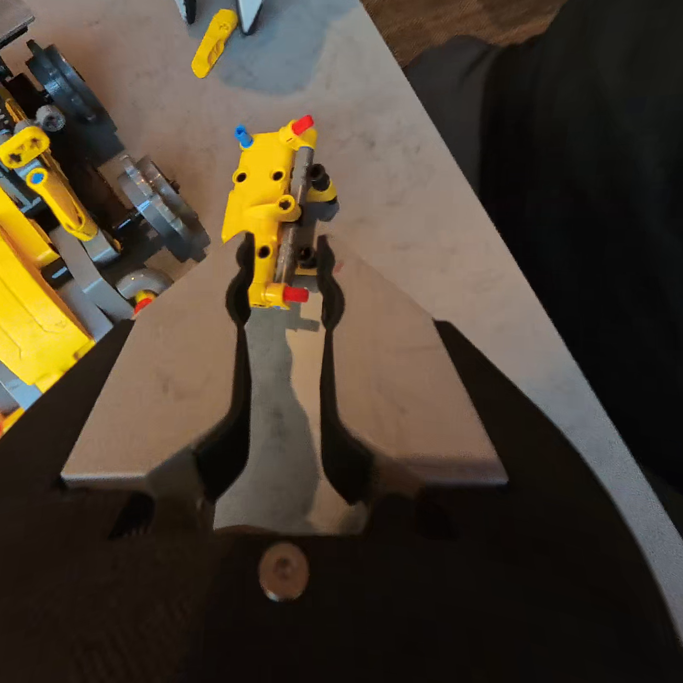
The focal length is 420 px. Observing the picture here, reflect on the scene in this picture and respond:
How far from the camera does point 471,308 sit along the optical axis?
170 mm

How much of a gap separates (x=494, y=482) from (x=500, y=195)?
23.0 centimetres

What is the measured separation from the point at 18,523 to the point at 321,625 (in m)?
0.043

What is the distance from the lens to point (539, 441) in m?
0.077

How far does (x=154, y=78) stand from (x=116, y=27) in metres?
0.045

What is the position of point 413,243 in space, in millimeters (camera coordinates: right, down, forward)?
(29, -42, 174)

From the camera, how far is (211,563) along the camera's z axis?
54mm

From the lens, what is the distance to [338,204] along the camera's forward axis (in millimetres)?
177

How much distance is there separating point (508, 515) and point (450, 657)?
0.022 metres

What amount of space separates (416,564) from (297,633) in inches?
0.62

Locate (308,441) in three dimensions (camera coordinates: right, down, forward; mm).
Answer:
(-14, 34, 161)

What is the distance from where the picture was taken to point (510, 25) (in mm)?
995

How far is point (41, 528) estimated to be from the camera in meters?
0.057

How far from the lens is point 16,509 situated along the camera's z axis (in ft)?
0.192

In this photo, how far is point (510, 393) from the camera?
0.277 ft

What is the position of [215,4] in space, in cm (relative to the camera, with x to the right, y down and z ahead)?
(-6.8, -18.2, 19.4)

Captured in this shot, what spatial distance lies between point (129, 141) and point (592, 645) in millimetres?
222

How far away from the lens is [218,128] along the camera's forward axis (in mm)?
182
